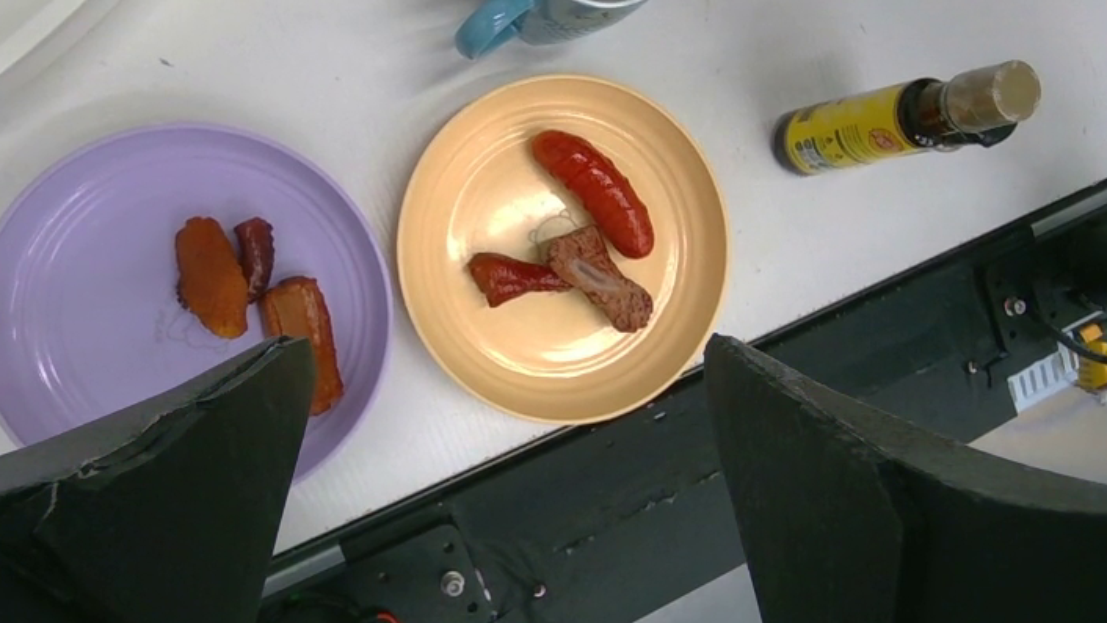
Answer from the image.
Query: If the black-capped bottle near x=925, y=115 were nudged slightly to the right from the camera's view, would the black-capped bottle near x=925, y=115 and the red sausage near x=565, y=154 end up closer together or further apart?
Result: Further apart.
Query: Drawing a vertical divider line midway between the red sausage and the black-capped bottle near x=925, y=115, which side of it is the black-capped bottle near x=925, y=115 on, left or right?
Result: Right.
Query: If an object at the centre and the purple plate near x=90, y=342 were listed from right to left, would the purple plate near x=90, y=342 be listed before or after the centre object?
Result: After.
